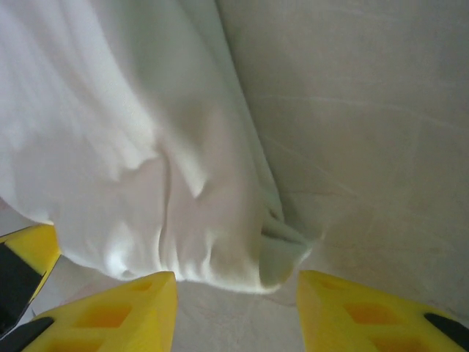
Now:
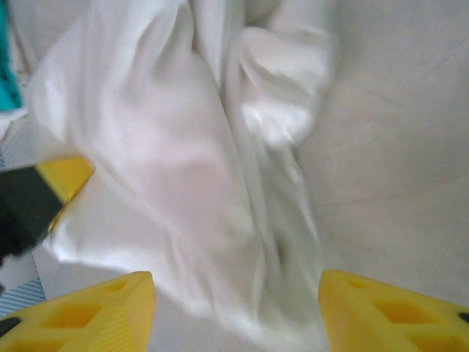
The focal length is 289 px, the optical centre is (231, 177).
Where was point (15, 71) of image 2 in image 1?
out of view
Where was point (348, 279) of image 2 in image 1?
on the gripper
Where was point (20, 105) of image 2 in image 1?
out of view
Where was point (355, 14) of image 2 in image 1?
out of view
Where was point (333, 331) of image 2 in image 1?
on the gripper
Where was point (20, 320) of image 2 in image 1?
on the gripper
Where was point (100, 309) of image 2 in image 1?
on the gripper
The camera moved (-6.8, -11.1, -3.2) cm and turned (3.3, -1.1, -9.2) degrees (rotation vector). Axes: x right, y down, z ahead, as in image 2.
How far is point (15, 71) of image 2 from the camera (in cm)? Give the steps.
In image 1: out of view, so can't triangulate
Estimated depth ≈ 33.8 cm
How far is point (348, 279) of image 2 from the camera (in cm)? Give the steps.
In image 1: it moves with the camera, so can't triangulate
Estimated depth ≈ 8.1 cm
